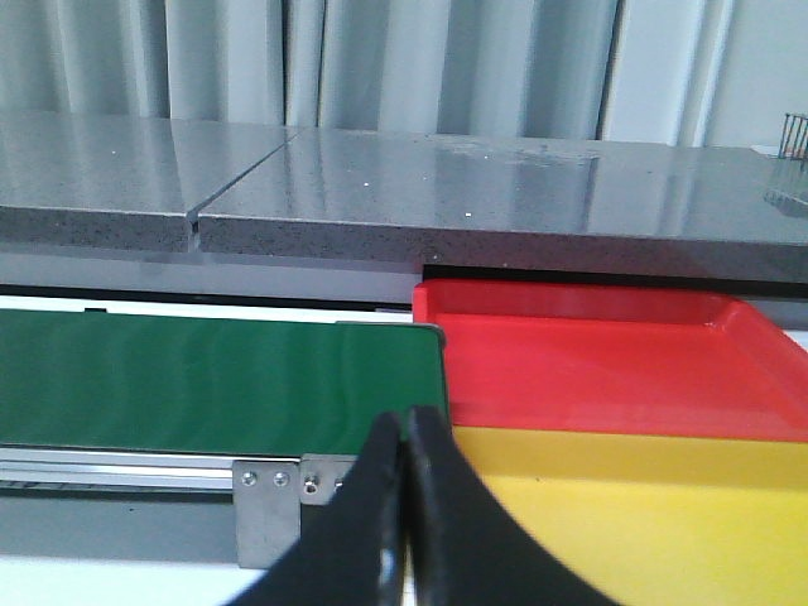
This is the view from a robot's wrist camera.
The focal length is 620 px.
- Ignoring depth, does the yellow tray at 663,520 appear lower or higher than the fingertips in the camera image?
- In the camera image, the yellow tray at 663,520 appears lower than the fingertips.
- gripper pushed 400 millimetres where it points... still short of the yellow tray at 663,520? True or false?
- false
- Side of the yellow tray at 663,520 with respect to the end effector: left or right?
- I'd say right.
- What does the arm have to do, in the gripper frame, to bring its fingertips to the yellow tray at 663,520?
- Go 150 millimetres to the right, 186 millimetres down and 200 millimetres forward.
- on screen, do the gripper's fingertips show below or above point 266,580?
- In the picture, the gripper's fingertips are above point 266,580.
